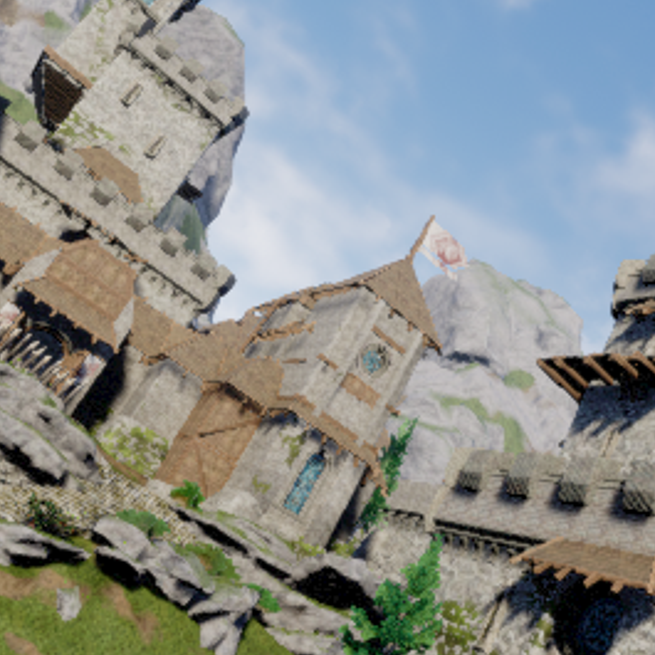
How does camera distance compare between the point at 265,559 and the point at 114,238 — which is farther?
the point at 114,238

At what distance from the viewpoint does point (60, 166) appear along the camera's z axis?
200 feet

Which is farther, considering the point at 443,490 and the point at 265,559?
the point at 265,559

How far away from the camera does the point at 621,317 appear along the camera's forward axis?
41.6 meters

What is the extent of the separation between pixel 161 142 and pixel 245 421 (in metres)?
32.6

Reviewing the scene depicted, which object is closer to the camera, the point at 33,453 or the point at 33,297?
the point at 33,453

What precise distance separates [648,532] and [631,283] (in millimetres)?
20651

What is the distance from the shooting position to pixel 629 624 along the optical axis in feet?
77.2

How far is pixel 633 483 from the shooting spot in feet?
84.0

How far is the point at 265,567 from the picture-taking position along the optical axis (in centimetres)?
4172

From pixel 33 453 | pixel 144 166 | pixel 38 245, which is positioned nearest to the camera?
pixel 33 453

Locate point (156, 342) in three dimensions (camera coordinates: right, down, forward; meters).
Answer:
(-10.35, 1.08, 51.97)

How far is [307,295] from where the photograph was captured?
5719cm

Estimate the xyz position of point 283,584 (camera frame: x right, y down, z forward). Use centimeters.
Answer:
(-210, 1355, 4158)

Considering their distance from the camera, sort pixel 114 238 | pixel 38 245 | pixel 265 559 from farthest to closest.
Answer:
1. pixel 114 238
2. pixel 38 245
3. pixel 265 559

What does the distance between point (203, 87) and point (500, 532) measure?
178ft

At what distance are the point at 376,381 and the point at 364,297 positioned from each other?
17.1ft

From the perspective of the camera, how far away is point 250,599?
3514 cm

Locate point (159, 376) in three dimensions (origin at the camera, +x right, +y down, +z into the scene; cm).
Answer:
(-956, 305, 4857)

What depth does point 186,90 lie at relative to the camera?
71.8 meters

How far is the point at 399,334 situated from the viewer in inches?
1953

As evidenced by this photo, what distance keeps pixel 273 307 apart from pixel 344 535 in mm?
17403

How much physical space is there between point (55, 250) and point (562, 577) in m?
33.3
